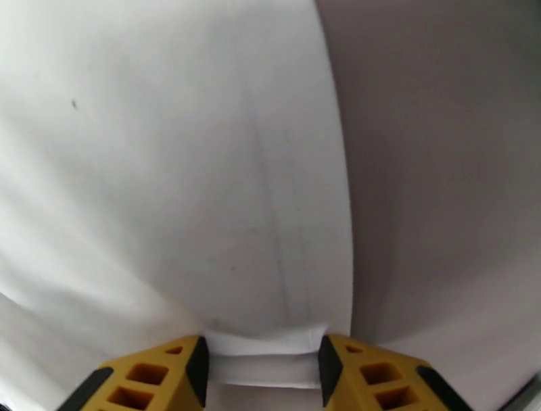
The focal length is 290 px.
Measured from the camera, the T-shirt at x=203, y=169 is 6.8 cm away.
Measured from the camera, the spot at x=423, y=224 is 7.7 cm away.
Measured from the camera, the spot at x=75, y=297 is 8.1 cm away.
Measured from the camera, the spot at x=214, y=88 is 6.2 cm away.
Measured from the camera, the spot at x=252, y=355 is 8.8 cm away.
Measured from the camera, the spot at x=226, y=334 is 8.5 cm away.
